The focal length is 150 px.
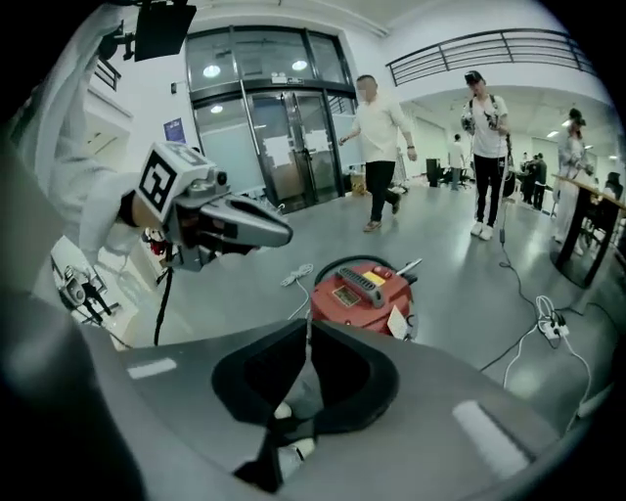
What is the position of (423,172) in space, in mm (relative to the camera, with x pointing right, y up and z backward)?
(3959, 2706, -4175)

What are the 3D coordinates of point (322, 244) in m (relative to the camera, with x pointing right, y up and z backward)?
(0.114, 0.049, -1.570)

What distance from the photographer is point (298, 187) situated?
2.956 m

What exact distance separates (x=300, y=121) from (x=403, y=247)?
9.916ft

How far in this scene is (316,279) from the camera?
1.052 metres

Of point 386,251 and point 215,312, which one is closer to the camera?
point 215,312

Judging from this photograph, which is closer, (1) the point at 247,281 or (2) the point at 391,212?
(1) the point at 247,281

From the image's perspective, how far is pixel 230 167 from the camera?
229.6cm

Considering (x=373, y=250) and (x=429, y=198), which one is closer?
(x=373, y=250)

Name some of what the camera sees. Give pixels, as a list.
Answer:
- vacuum cleaner (361, 295)
- white tag (398, 324)

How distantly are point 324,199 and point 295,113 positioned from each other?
6.380 ft

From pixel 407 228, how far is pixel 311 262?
115.6 centimetres

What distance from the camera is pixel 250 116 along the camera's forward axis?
2.043 meters

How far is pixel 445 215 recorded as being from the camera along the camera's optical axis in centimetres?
158.1

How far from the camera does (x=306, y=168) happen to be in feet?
9.423

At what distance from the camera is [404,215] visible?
5.945ft

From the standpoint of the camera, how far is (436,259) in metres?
0.951

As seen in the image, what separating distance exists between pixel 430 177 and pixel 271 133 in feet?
16.929
